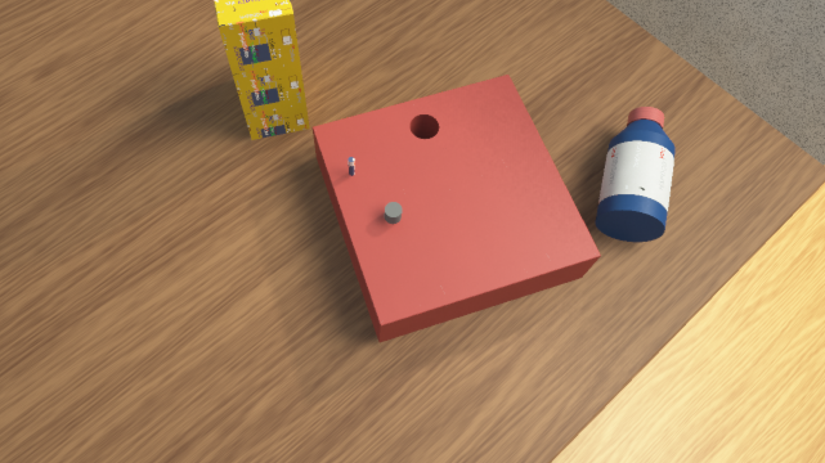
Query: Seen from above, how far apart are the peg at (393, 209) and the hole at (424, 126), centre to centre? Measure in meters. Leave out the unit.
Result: 0.088
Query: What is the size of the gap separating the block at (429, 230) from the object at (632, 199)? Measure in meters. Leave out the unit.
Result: 0.023
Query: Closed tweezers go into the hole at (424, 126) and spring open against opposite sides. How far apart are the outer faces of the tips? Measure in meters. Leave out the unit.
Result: 0.025
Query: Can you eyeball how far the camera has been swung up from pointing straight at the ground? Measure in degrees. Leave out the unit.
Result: 24
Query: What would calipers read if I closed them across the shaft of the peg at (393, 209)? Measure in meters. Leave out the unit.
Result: 0.014
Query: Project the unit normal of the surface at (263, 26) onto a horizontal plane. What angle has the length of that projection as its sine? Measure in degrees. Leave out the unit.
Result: 90
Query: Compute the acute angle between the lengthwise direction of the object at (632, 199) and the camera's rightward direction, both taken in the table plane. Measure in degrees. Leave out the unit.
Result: 75
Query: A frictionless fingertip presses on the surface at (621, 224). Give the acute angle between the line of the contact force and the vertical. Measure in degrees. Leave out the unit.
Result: 90
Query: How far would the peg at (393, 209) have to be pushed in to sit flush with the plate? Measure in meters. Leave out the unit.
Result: 0.012
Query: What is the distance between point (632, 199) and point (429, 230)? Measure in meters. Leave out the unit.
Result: 0.165
